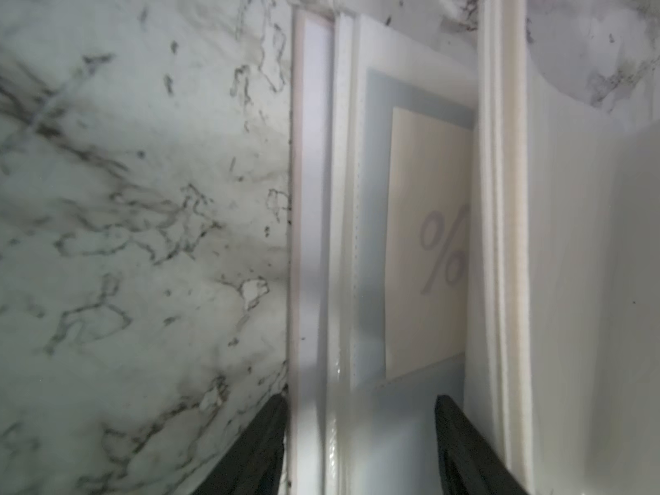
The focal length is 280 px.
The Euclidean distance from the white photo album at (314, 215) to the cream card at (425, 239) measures 2 inches.
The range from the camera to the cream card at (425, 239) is 4 inches.
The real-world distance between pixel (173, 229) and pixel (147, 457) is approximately 2 inches.
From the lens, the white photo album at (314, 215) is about 4 inches away.
